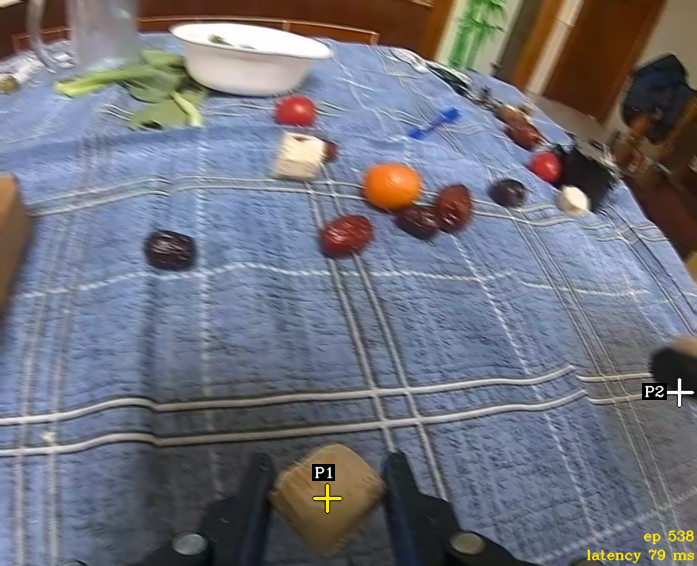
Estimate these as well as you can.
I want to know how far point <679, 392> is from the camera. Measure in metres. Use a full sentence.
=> The z-distance from the camera to point <679, 392> is 0.140 metres.
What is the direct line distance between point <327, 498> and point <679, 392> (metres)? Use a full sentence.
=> The straight-line distance between point <327, 498> and point <679, 392> is 0.166 metres.
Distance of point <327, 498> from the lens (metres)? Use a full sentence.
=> The estimated depth of point <327, 498> from the camera is 0.089 metres.
